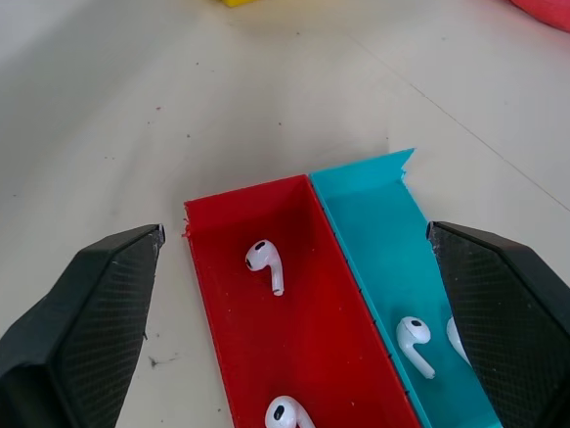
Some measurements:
What's the range from the camera to the earbuds at pixel [265, 262]?
Answer:
21.9 cm.
The surface at [528, 9]: more than 30 cm from the lens or not? Reply YES or NO.
Answer:
YES.
Which has the larger distance to the camera, the surface at [410, 178] or the red tray at pixel [285, 343]?
Answer:
The surface at [410, 178].
quick q: the surface at [287, 180] under 9.5 cm from the cam? Reply YES or NO.
Answer:
NO.
Distance of the surface at [350, 206] from the lens?
Answer:
25.0 cm.
How far does the surface at [287, 180] sit from the earbuds at pixel [265, 262]?
Answer:
4.9 cm.
